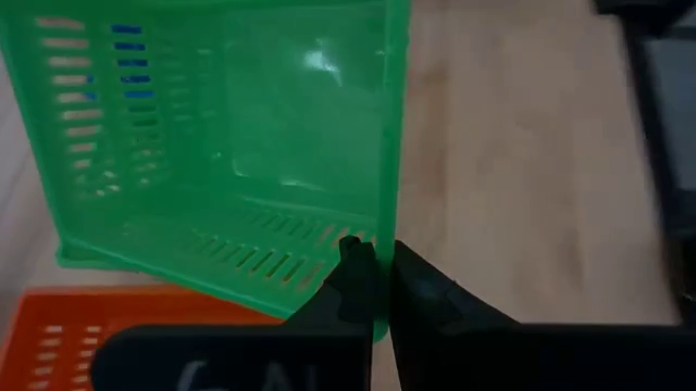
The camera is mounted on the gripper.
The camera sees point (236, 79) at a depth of 19.3 cm.
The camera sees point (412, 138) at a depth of 31.1 cm.
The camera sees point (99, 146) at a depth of 16.8 cm.
